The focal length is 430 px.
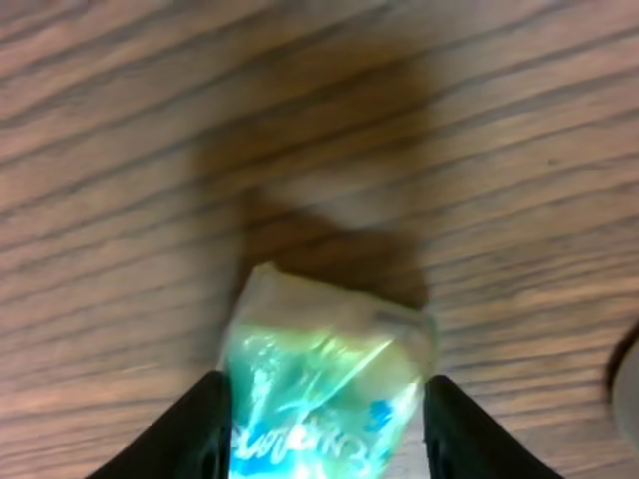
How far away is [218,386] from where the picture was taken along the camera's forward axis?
8.8 centimetres

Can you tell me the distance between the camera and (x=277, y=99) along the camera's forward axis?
0.325 feet

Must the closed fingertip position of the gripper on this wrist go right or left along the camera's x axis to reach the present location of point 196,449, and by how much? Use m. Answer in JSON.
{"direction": "left", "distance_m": 0.025}

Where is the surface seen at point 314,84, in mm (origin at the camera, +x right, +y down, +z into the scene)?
(-1, -35, 97)

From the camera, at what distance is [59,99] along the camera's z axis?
10.1 centimetres

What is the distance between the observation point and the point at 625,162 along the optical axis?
102 millimetres

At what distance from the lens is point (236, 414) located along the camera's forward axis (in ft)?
0.32

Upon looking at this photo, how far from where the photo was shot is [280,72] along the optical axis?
0.317ft

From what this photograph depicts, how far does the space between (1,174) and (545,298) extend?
0.14m

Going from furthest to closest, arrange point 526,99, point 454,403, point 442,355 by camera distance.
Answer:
point 442,355 → point 526,99 → point 454,403

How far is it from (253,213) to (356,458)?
0.06 metres

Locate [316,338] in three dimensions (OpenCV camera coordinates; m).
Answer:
(-0.001, 0.022, 0.095)

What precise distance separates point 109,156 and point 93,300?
0.137 ft

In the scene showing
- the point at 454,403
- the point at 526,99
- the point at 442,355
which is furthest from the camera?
the point at 442,355

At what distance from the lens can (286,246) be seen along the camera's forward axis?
11.3 cm

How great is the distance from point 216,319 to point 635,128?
118mm

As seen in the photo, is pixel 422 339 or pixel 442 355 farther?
pixel 442 355

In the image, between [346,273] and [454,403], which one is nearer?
[454,403]

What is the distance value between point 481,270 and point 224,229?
6.9cm

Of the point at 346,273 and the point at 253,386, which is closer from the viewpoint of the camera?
the point at 253,386

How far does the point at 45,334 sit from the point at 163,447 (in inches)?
3.31

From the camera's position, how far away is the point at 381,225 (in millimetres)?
110

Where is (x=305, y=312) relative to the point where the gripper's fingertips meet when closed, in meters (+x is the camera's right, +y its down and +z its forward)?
(-0.007, -0.018, 0.003)

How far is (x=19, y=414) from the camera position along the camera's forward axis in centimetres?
13.9

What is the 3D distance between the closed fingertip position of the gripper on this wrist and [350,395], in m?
0.003

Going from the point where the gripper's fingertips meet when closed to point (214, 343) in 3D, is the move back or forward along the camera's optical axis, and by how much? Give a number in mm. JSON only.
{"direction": "forward", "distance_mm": 32}

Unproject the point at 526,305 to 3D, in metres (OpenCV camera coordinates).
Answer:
(0.058, 0.019, 0.118)
